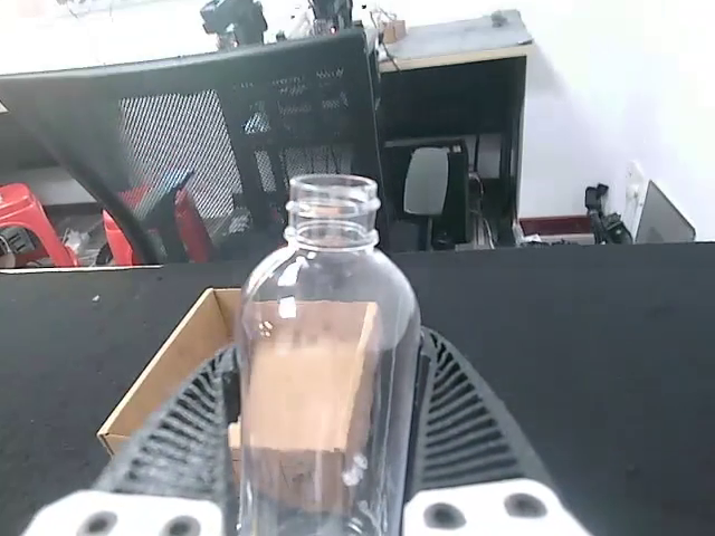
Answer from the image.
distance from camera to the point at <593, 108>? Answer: Its depth is about 1560 mm.
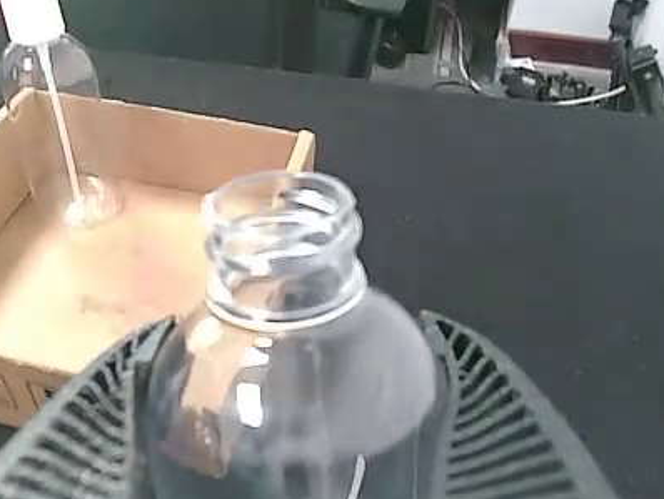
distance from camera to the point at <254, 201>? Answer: Its depth is about 104 mm.
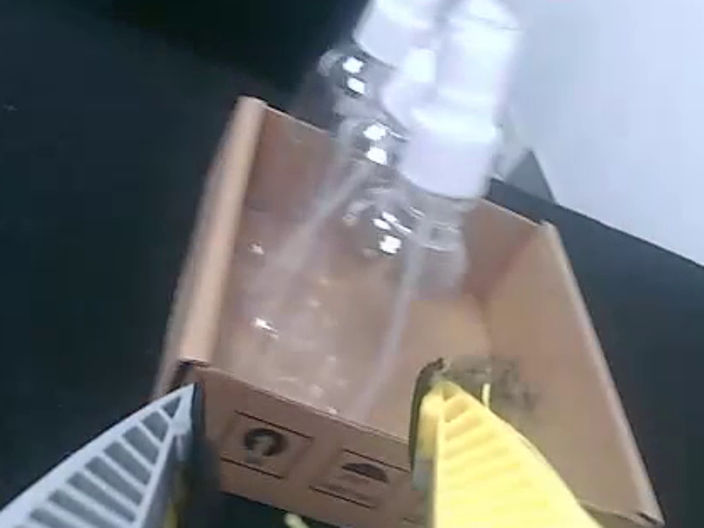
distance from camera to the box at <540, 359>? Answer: Its depth is about 320 mm.
